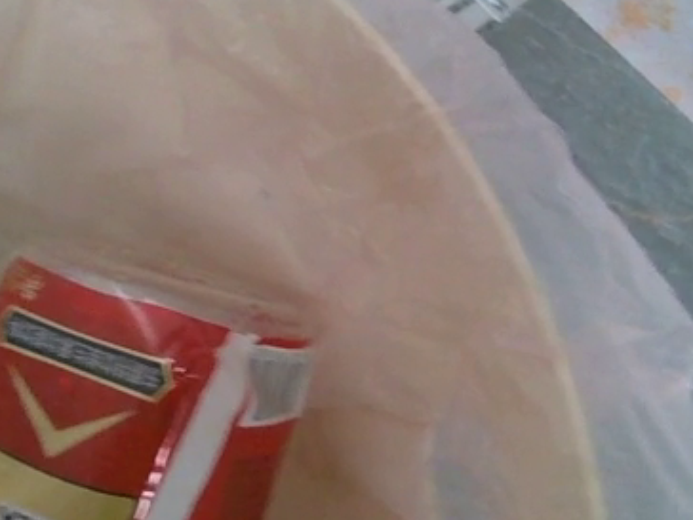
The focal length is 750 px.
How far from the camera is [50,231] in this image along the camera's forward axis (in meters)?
0.249

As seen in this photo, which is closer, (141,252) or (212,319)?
(212,319)

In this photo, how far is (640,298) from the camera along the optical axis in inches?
5.39

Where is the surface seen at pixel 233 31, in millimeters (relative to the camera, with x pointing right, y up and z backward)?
(-24, 48, -154)

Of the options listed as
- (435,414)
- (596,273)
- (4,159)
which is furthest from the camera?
(4,159)

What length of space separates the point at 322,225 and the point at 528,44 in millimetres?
473

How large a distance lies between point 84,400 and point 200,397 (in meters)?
0.022

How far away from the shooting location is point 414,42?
0.139 meters

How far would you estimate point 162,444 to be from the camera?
0.144m

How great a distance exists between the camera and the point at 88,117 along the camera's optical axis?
0.658 ft

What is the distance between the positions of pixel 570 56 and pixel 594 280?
515 mm

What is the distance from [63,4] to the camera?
16.7 centimetres

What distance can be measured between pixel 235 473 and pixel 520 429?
6.0cm

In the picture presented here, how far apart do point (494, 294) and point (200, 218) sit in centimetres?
10.2

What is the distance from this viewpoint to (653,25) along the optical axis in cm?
60.1

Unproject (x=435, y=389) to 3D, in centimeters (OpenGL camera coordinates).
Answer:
(1.8, -2.6, -15.4)

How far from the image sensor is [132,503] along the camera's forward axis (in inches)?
5.64

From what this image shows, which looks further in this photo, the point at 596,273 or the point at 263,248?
the point at 263,248

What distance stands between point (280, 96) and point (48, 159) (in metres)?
0.102

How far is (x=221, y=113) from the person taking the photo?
0.571 ft

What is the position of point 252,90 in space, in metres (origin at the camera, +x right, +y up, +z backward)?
(-0.021, 0.037, -0.162)

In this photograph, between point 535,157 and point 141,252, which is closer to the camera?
point 535,157

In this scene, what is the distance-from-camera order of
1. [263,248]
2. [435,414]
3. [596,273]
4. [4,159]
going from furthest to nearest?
[4,159] > [263,248] > [435,414] > [596,273]
